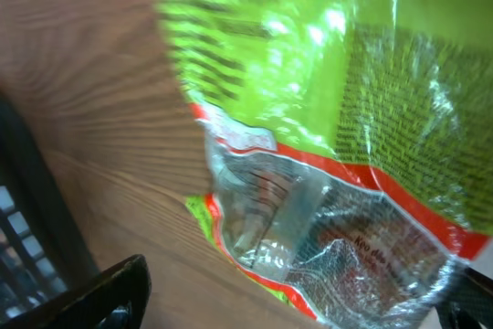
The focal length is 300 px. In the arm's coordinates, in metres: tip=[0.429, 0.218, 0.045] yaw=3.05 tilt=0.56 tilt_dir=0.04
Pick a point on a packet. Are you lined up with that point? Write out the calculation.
Packet: at (386, 109)
Spot straight below the gripper: (339, 207)
Gap right in the image ~ 0.011 m
Gap up in the image ~ 0.042 m
Image right, in the arm's axes = (cos(yaw), sin(yaw)) = (cos(3.05), sin(3.05)) = (-0.996, 0.091)
Image up, in the arm's axes = (-sin(yaw), cos(yaw)) = (-0.091, -0.996)
Move = gap right * image right + gap up * image up = 0.011 * (-0.996, 0.091) + 0.042 * (-0.091, -0.996) = (-0.015, -0.041) m
Goal = tip + move = (0.429, 0.218) + (-0.015, -0.041) = (0.414, 0.177) m
Distance to move = sqrt((-0.015)**2 + (-0.041)**2) = 0.044 m
Lined up (within 0.02 m)? 0.044 >= 0.02, so no
